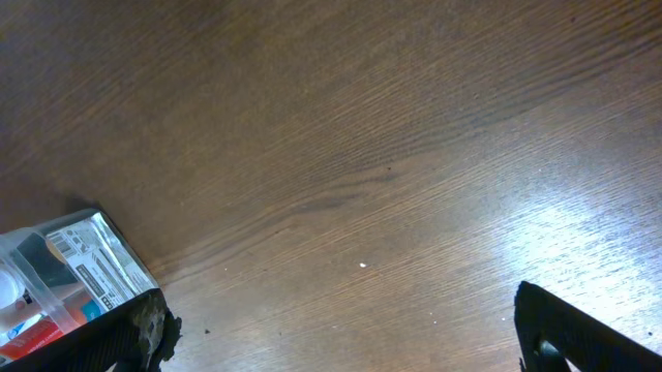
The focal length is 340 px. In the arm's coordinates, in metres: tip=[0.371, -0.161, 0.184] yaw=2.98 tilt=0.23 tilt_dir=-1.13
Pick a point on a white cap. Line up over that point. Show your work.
White cap: pixel (14, 283)
Spot straight below the gripper: (359, 172)
Gap right in the picture ≈ -0.233 m
Gap up in the picture ≈ -0.067 m
Picture right, in the arm's axes = (cos(yaw), sin(yaw)) = (cos(2.98), sin(2.98)) = (-0.987, 0.161)
Picture up, in the arm's axes = (-sin(yaw), cos(yaw)) = (-0.161, -0.987)
Move = gap right × picture right + gap up × picture up = -0.233 × (-0.987, 0.161) + (-0.067) × (-0.161, -0.987) = (0.241, 0.029) m
Goal = tip + move = (0.371, -0.161) + (0.241, 0.029) = (0.612, -0.132) m
Length of the move = √(0.241² + 0.029²) = 0.243 m
Lined up before the move (within 0.02 m)? 0.243 ≥ 0.02, so no
